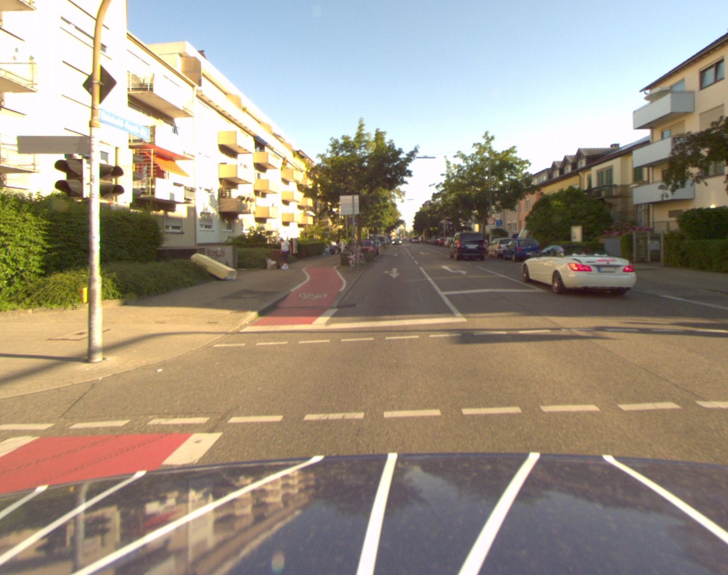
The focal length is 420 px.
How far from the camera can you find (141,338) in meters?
8.24

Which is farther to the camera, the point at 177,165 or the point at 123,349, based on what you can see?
the point at 177,165

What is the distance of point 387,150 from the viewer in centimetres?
2696

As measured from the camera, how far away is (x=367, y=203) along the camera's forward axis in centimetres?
2947

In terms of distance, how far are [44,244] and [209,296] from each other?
4.17 metres

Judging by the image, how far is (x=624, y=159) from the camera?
31405 mm

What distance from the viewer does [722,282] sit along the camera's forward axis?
12.0 m

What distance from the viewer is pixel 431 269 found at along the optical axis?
1992 centimetres

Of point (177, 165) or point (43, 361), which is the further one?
point (177, 165)

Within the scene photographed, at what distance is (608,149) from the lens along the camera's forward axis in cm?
3978

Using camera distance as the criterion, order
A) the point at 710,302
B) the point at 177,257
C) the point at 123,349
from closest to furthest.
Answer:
the point at 123,349 < the point at 710,302 < the point at 177,257

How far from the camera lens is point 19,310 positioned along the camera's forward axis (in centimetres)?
996

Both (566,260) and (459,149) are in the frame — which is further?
(459,149)

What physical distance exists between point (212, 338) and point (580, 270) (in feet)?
27.0

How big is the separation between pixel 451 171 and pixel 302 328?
3418 centimetres

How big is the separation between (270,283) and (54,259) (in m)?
6.35

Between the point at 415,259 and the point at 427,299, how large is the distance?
1682 cm

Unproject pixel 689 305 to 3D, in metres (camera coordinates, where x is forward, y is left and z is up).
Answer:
(9.13, -7.44, -0.41)

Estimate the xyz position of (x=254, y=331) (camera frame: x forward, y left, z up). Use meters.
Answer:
(8.89, 2.19, -0.86)

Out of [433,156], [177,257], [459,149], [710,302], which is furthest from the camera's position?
[459,149]

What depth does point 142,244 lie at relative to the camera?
15.8 meters

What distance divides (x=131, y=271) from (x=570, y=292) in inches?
476

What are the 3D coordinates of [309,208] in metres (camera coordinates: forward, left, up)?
(67.42, 8.62, 12.85)
